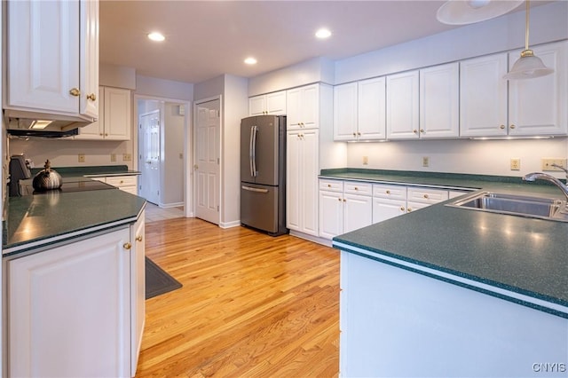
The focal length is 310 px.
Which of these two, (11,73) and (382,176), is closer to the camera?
(11,73)

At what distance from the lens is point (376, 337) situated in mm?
1022

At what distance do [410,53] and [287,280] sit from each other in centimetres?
271

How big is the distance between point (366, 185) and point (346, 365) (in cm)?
250

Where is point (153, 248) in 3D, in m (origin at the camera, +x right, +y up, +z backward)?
(-1.58, -0.73, -3.71)

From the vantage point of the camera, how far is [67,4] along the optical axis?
4.28ft

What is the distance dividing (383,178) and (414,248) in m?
2.63

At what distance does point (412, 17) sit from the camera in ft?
8.94

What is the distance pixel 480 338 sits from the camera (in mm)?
802

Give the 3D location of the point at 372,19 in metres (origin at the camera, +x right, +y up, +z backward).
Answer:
(0.80, 1.54, -2.77)

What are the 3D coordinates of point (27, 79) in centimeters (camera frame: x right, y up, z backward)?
(-100, 43, -120)

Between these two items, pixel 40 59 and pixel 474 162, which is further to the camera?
pixel 474 162

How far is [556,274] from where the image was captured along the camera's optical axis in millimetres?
768

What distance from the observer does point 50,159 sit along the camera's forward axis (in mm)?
4105

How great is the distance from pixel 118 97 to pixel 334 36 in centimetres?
312

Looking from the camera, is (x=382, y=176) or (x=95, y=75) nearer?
(x=95, y=75)

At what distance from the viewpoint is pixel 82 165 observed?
4.36 m

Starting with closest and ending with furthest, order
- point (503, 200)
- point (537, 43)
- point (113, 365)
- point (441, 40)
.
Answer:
point (113, 365) → point (503, 200) → point (537, 43) → point (441, 40)

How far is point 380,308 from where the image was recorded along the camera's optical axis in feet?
3.31

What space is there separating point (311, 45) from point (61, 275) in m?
3.19

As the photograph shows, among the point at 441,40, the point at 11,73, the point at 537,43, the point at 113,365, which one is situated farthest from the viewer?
the point at 441,40

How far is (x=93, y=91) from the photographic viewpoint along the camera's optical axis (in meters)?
1.54

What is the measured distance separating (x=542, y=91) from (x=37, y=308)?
350cm
